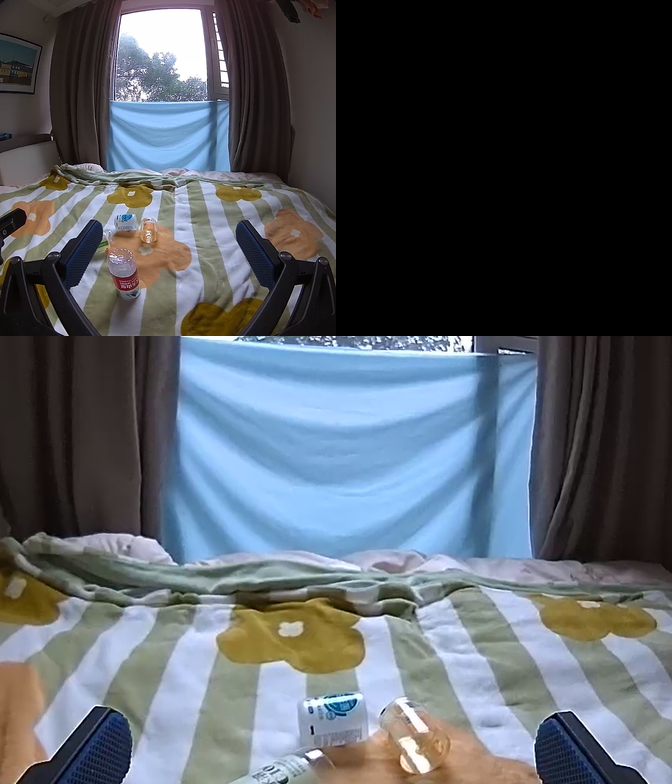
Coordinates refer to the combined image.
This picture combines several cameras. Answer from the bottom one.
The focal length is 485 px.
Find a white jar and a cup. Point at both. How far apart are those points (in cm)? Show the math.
White jar: pixel (332, 720), depth ≈ 52.7 cm
Cup: pixel (414, 745), depth ≈ 50.5 cm
Offset in the image plane ≈ 9.4 cm
Depth offset = 52.7 - 50.5 = 2.2 cm
Total distance = √(offset in the image plane² + depth offset²) = √(9.4² + 2.2²) = 9.7 cm
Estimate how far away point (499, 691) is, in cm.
65.5
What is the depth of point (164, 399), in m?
1.13
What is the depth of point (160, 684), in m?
0.63
